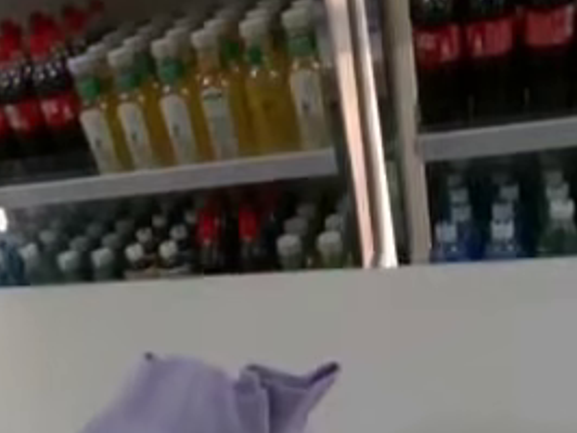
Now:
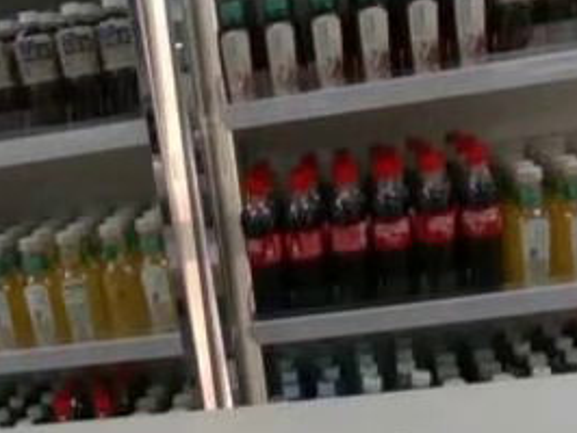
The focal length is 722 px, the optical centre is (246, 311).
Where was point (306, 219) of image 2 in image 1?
[495, 3]
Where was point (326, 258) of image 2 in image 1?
[516, 54]
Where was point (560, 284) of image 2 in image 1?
out of view
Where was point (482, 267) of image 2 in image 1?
out of view
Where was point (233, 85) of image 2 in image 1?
out of view
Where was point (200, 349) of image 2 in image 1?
[358, 171]
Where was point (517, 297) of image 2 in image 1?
out of view
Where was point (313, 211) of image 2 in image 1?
out of view
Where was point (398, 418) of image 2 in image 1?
out of view
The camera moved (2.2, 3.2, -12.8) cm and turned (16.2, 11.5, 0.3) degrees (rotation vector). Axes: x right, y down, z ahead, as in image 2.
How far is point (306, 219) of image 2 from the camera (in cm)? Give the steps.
Match in image 1: (495, 3)
Lens distortion: small
Corrected for the turn = (495, 3) rotated by (-16.2, -11.5, -0.3) degrees = (328, 231)
Shift in x = 328 − 306 = 22 px
Pixels from centre = 328 − 246 = 82 px
Depth = (focal length × move right − pixels from centre × move ahead) ÷ shift = (722 × 2.2 − 82 × (-12.8)) ÷ 22 = (1588.4 − (-1049.6)) ÷ 22 = 2638 ÷ 22 = 119.9 cm
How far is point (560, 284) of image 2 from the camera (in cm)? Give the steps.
Match in image 1: out of view, so can't triangulate
Depth ≈ 113.9 cm
